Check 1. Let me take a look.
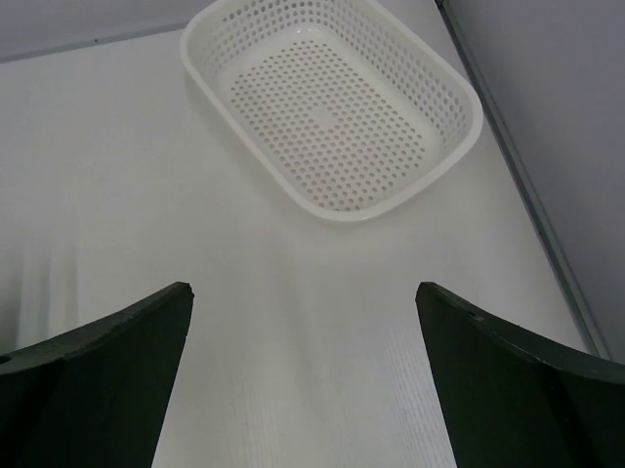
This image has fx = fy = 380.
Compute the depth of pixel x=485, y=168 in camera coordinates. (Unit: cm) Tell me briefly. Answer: Depth: 48.1 cm.
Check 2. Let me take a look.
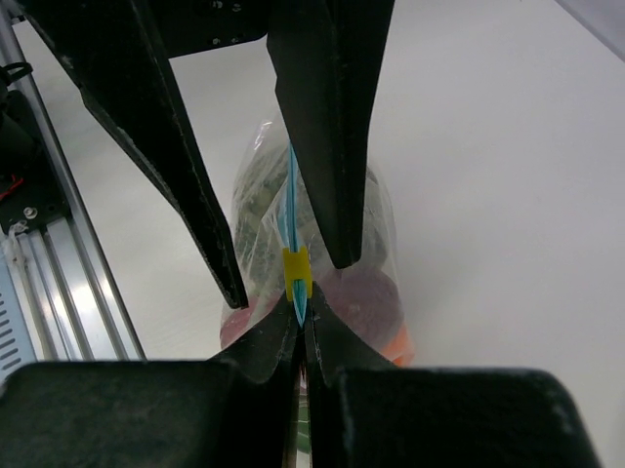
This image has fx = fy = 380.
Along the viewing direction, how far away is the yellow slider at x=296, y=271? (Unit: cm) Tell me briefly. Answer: About 12.5 cm.
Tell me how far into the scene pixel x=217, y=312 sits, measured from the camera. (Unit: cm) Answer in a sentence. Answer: The camera is 39.4 cm from pixel x=217, y=312.
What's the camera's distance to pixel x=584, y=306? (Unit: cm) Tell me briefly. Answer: Depth: 39.4 cm.
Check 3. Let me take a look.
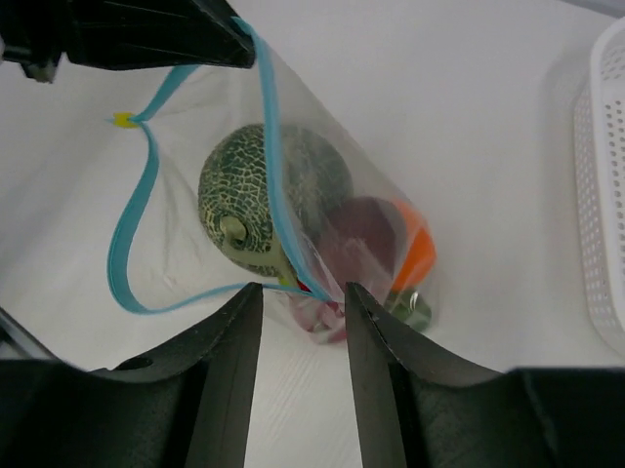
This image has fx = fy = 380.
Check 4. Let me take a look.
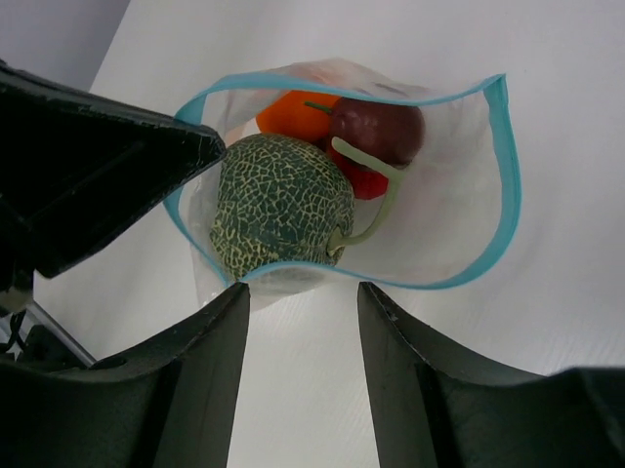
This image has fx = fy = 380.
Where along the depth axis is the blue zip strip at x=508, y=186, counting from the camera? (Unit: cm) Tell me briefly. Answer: About 32.9 cm from the camera.
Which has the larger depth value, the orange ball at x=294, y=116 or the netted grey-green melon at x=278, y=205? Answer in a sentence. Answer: The orange ball is more distant.
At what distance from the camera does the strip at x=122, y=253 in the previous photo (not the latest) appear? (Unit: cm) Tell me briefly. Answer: About 45.6 cm from the camera.
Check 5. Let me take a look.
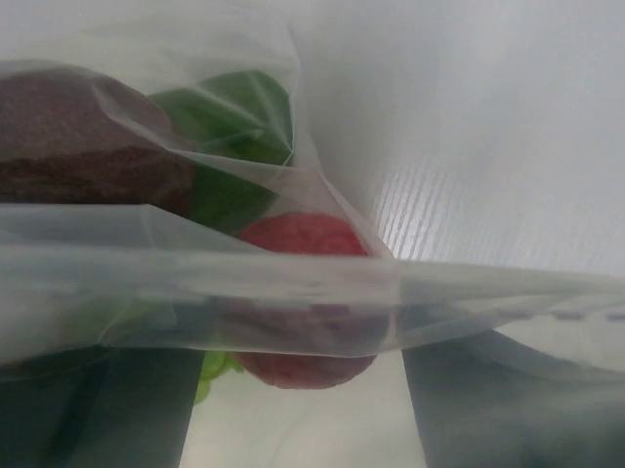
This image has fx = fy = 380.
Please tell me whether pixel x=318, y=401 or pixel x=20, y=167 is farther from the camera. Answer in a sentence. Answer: Pixel x=318, y=401 sits farther back.
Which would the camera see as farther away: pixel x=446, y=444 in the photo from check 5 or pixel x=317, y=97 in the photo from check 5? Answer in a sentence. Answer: Pixel x=317, y=97 in the photo from check 5 is further.
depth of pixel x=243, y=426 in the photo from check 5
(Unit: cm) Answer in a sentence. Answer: Pixel x=243, y=426 in the photo from check 5 sits about 21.6 cm away.
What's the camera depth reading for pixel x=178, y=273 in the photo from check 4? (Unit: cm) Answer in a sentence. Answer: It's 46.2 cm away.
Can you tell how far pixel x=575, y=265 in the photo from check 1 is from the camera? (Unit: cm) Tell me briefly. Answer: Approximately 43.1 cm.
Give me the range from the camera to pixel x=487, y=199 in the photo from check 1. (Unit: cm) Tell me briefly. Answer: 46.5 cm.
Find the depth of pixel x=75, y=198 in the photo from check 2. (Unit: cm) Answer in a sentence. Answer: It's about 44.0 cm away.
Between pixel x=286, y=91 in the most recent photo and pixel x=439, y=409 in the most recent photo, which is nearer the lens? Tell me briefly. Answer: Looks like pixel x=439, y=409 in the most recent photo.
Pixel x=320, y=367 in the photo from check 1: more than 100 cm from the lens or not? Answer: no
